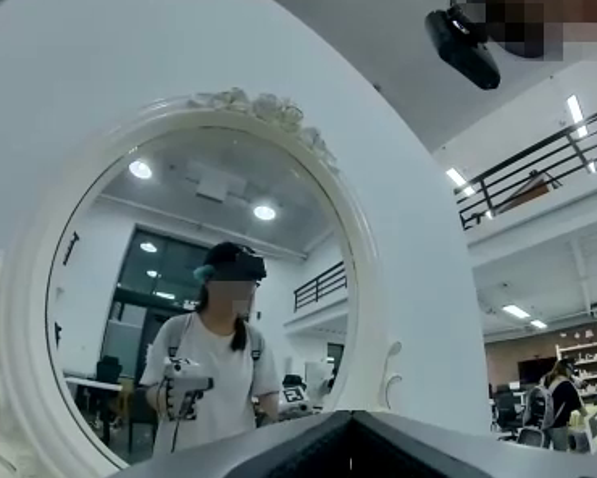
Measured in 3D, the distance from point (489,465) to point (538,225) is 124.0 inches.
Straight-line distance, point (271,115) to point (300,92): 8.1 inches.
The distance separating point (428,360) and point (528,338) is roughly 283.1 inches.
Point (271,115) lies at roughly 18.2 inches from the camera.
